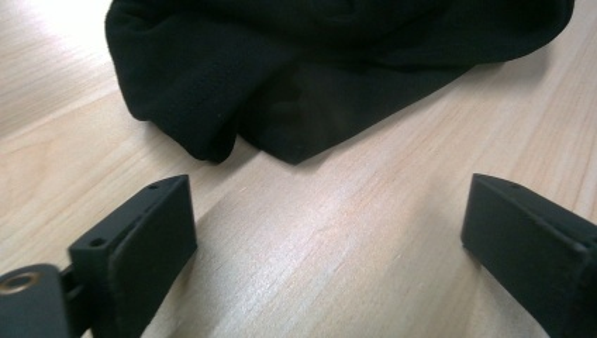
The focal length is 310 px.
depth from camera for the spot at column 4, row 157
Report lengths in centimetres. 11.9 cm
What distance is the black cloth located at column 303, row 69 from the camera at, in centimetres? 12.8 cm
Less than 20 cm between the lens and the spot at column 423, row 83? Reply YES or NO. YES
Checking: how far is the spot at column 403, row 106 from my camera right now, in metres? 0.132 m
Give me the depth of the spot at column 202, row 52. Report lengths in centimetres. 11.9 cm
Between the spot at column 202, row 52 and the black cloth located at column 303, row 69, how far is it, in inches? 1.6 in
